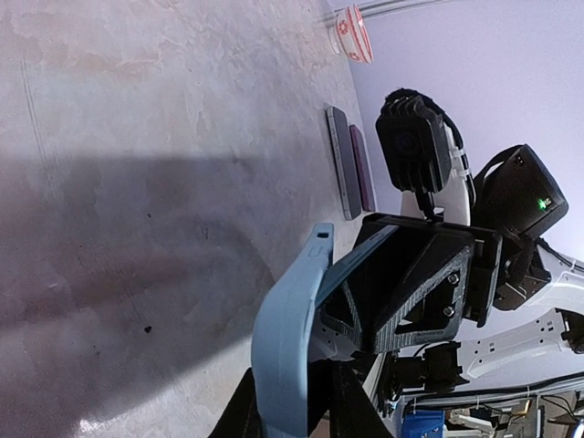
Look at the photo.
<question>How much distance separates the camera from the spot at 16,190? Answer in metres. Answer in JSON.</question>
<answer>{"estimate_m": 0.07}</answer>
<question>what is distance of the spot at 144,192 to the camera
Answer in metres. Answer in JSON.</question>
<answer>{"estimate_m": 0.12}</answer>
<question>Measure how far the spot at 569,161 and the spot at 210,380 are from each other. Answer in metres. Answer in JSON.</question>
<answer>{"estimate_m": 0.81}</answer>
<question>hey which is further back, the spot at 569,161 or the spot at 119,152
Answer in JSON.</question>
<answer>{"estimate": "spot at 569,161"}</answer>
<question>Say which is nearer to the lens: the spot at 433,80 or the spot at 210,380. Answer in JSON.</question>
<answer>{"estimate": "spot at 210,380"}</answer>
